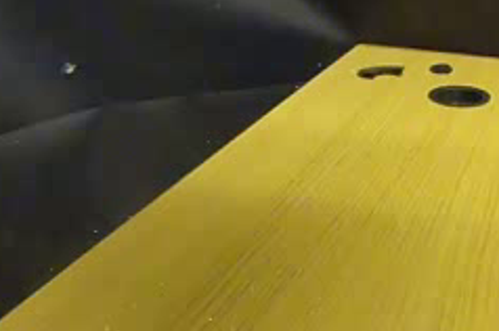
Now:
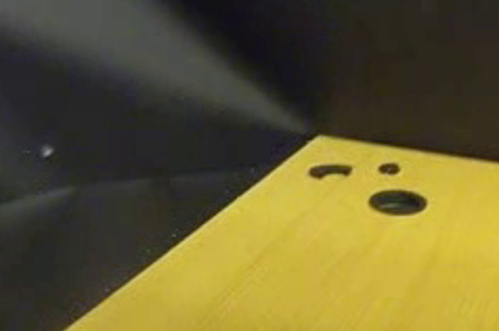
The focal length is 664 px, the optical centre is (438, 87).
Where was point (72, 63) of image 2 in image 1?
out of view
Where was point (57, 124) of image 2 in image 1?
[82, 38]
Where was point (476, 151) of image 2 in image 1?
out of view
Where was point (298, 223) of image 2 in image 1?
[354, 120]
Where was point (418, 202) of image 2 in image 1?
[479, 95]
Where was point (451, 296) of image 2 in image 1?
out of view
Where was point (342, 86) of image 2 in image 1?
out of view
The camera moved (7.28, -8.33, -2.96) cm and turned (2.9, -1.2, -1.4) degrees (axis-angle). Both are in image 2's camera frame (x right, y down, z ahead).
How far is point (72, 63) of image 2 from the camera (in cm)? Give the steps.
Match in image 1: out of view, so can't triangulate
Estimated depth: about 66.5 cm
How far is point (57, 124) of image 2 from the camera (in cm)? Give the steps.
Match in image 1: (82, 38)
Lens distortion: too large to triangulate
Estimated depth: about 67.4 cm
